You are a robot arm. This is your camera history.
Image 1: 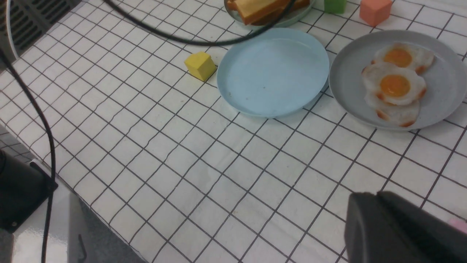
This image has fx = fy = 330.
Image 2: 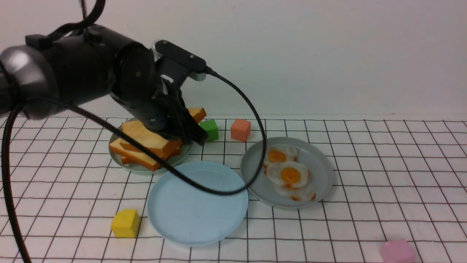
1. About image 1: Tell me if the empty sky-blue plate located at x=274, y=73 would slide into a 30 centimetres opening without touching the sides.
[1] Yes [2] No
1
